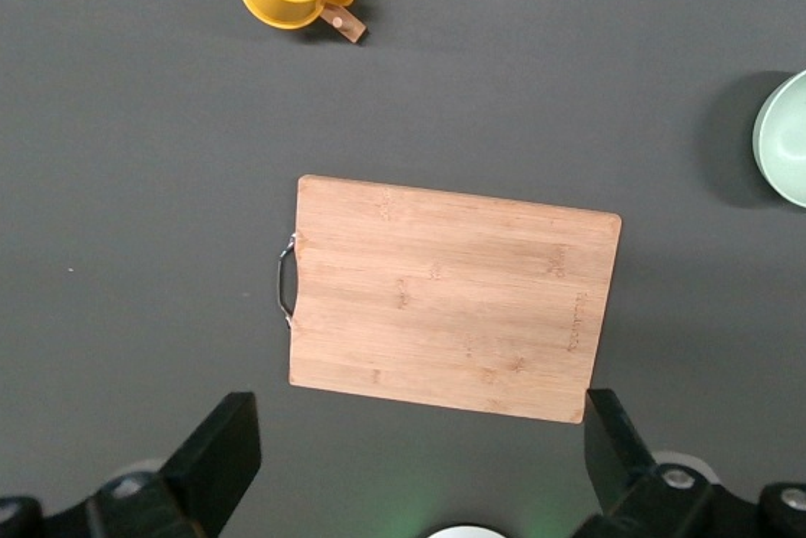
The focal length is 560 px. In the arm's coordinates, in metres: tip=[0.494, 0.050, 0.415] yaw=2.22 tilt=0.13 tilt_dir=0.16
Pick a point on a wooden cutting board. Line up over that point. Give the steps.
Wooden cutting board: pixel (452, 316)
Going straight down, the gripper lands at: (473, 192)
Error right in the picture ≈ -0.025 m
Error up in the picture ≈ -0.132 m
Picture right, in the arm's axes = (cos(yaw), sin(yaw)) = (cos(2.22), sin(2.22)) = (-0.605, 0.797)
Picture up, in the arm's axes = (-sin(yaw), cos(yaw)) = (-0.797, -0.605)
Move = error right · picture right + error up · picture up = -0.025 · (-0.605, 0.797) + (-0.132) · (-0.797, -0.605) = (0.120, 0.060) m
New position = tip + move = (0.494, 0.050) + (0.120, 0.060) = (0.614, 0.110) m
Distance to move = √(0.120² + 0.060²) = 0.134 m
Already lined up (within 0.02 m)? 0.134 ≥ 0.02, so no
